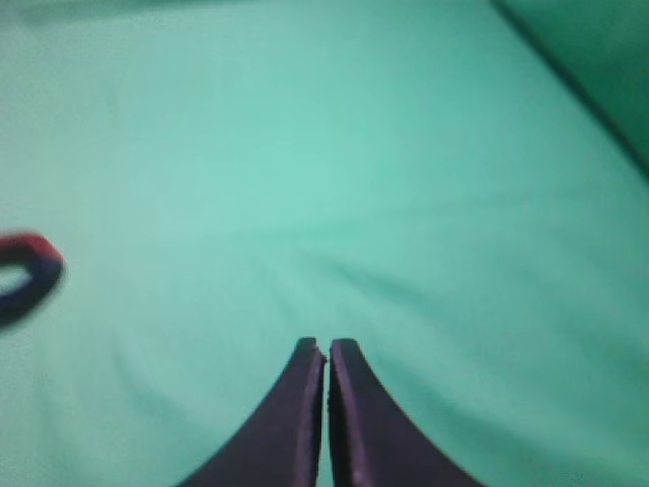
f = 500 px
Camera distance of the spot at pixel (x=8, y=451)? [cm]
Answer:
27.9 cm, roughly.
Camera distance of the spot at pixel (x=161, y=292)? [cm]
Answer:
32.9 cm, roughly.
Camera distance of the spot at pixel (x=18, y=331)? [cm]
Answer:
31.7 cm, roughly.
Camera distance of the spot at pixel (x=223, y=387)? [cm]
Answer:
29.5 cm, roughly.
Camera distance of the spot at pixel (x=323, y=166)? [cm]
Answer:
38.5 cm, roughly.
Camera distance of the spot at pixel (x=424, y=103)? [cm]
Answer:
42.1 cm, roughly.
